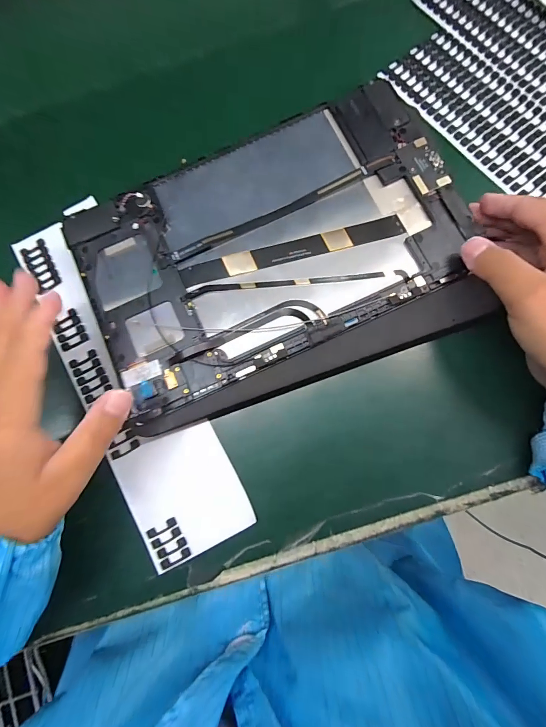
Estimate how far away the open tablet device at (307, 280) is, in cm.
22.0
